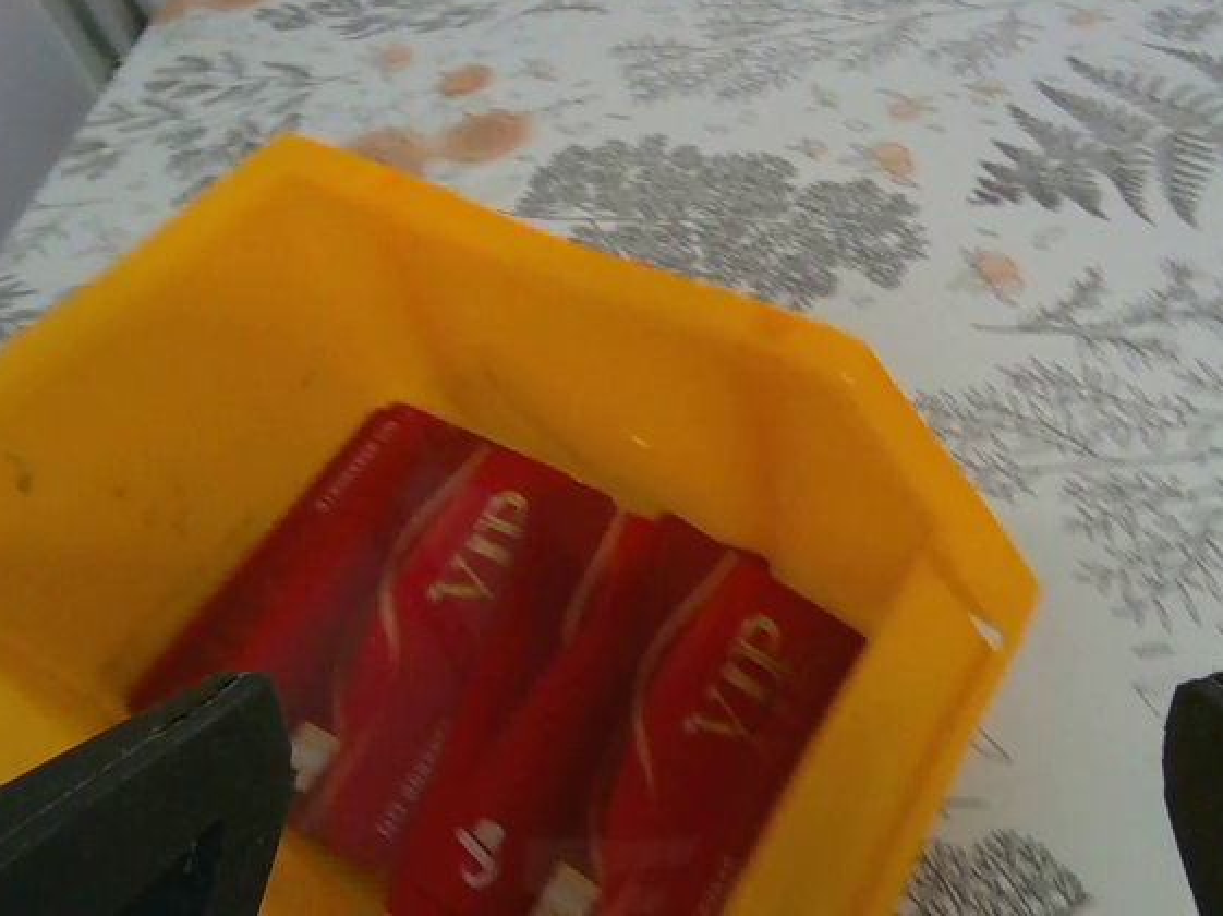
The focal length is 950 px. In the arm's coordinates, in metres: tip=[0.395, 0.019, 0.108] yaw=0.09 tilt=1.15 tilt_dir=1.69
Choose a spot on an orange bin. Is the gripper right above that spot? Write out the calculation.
Orange bin: pixel (16, 539)
Where the gripper would land: (756, 878)
Error right in the image: about -0.133 m
Error up in the image: about 0.054 m
Image right, in the arm's axes = (cos(yaw), sin(yaw)) = (cos(0.09), sin(0.09)) = (0.996, 0.090)
Image up, in the arm's axes = (-sin(yaw), cos(yaw)) = (-0.090, 0.996)
Move = error right * image right + error up * image up = -0.133 * (0.996, 0.090) + 0.054 * (-0.090, 0.996) = (-0.137, 0.042) m
Goal = tip + move = (0.395, 0.019) + (-0.137, 0.042) = (0.258, 0.061) m
Distance to move = sqrt((-0.137)^2 + 0.042^2) = 0.143 m
Lined up (within 0.02 m)? 0.143 >= 0.02, so no
